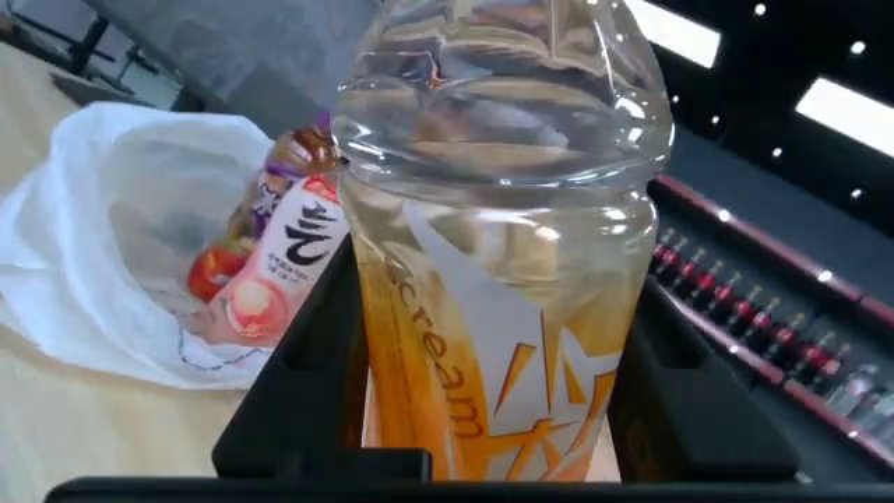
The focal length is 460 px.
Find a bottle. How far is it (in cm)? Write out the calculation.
Location: (777, 355)
Edges: (775, 363), (792, 317)
Size in pixels = √((792 - 775)² + (363 - 317)²) = 49 px
Actual size ≈ 18.8 cm
Depth = focal length · actual size / size in pixels = 460 · 18.8 / 49 = 176.5 cm
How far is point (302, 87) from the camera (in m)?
0.710
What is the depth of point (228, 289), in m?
0.386
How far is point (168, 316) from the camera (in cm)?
37.5
